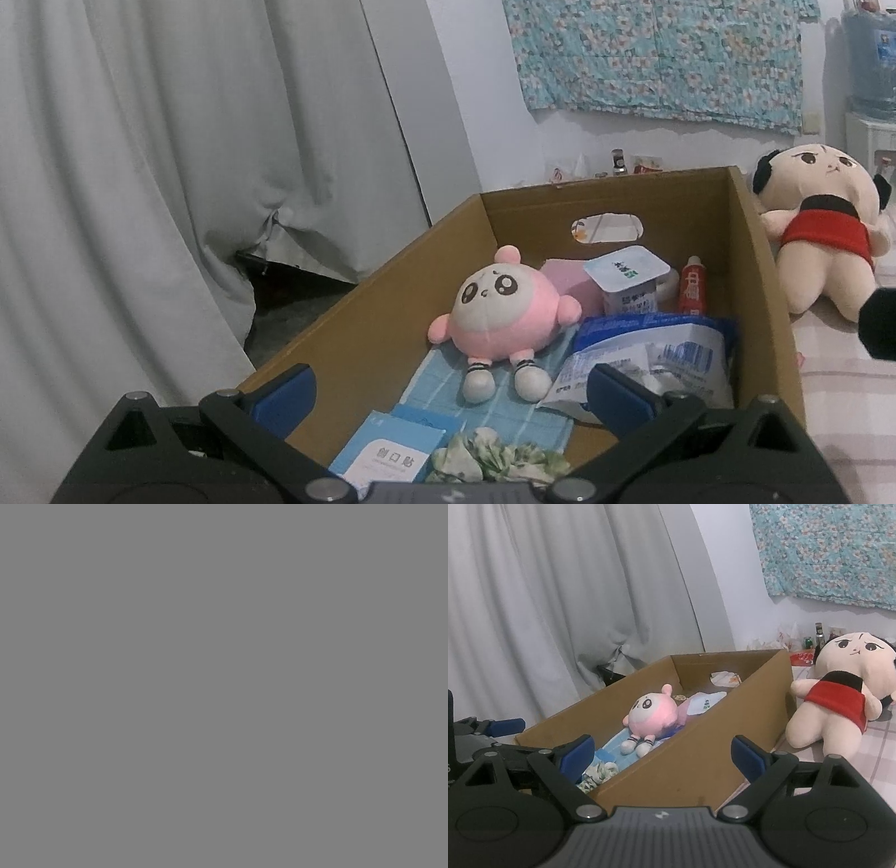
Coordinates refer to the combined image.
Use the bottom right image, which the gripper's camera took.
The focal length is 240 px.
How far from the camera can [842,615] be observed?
1.284m

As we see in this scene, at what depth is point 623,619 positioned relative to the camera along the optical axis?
4.940 feet

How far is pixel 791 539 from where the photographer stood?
127.3 cm

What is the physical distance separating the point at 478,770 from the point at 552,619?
1.356m

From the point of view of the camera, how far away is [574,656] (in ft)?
4.685

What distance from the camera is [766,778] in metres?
0.071

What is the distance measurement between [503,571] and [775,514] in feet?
5.668

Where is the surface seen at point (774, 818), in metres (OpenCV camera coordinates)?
(0.027, 0.035, 0.052)

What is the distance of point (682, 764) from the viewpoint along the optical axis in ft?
0.608

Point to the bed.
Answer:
(891, 770)

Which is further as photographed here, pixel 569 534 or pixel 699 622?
pixel 699 622

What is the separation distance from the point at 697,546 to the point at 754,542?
1.799ft

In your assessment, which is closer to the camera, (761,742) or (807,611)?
(761,742)

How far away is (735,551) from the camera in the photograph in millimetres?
1381

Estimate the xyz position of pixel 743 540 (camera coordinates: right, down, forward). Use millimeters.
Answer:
(512, -1009, 1417)

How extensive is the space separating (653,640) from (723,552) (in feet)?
2.386

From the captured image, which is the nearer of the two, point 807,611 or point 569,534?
point 569,534

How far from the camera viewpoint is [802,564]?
1314 millimetres

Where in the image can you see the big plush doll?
(838, 696)
